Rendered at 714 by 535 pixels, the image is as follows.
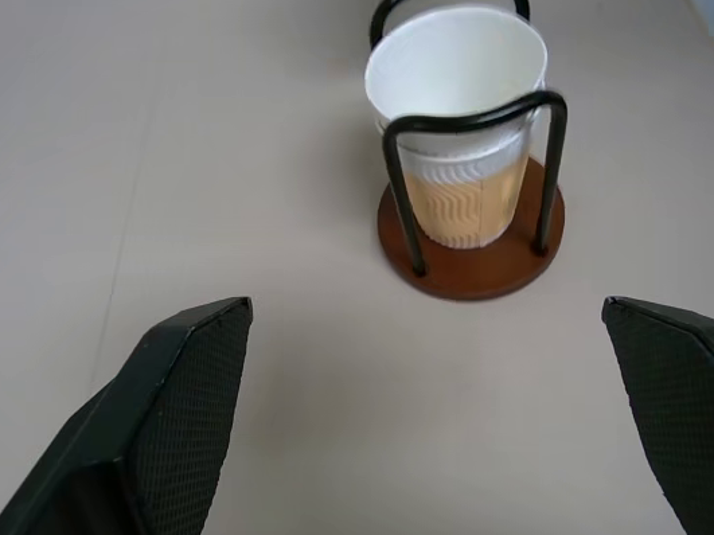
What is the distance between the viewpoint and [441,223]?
0.856 feet

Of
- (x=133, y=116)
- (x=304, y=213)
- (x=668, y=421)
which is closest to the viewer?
(x=668, y=421)

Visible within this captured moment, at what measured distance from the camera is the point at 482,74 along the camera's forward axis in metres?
0.234

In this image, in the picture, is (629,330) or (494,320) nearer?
(629,330)

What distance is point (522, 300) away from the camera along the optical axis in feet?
0.894

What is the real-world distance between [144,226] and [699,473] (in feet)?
1.100

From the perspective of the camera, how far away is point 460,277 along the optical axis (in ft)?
0.904

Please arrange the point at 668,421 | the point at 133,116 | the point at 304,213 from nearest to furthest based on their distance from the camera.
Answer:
the point at 668,421 < the point at 304,213 < the point at 133,116

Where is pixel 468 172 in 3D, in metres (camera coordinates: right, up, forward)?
(0.046, 0.039, 0.217)

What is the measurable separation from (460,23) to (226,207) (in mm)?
182

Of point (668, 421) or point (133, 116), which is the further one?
point (133, 116)

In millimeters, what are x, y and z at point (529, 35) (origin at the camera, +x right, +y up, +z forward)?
(69, 94, 212)

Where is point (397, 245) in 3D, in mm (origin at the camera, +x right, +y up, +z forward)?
(22, 12, 292)

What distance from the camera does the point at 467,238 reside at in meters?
0.270

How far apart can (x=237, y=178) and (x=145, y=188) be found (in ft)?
0.215

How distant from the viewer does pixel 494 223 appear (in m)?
0.262

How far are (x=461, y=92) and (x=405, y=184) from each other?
53mm

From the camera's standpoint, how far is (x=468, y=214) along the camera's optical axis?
0.807 feet

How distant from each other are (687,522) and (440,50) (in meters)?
0.208

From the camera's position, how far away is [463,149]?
8.05 inches

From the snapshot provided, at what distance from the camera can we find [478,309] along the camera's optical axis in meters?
0.274

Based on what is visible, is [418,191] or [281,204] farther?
[281,204]

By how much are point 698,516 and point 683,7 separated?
39.4 centimetres
